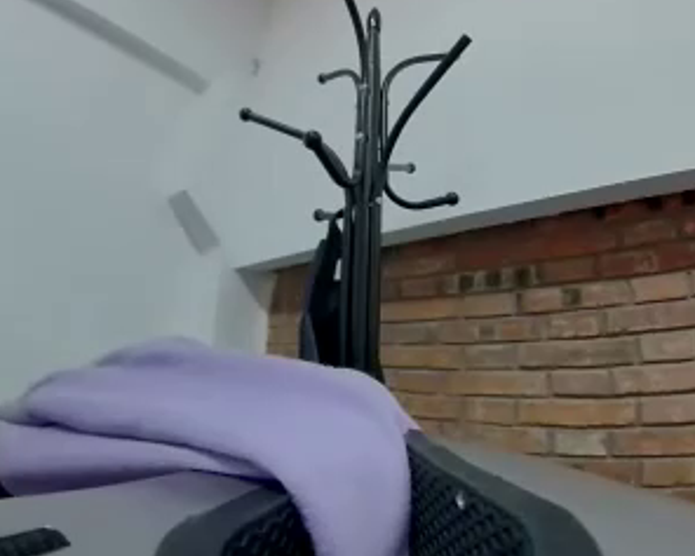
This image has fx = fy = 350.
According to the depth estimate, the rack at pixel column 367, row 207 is 45.9cm from the camera.
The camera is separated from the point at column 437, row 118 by 75.6cm.
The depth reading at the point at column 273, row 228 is 106.3cm.
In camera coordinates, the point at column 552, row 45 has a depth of 59.4cm.
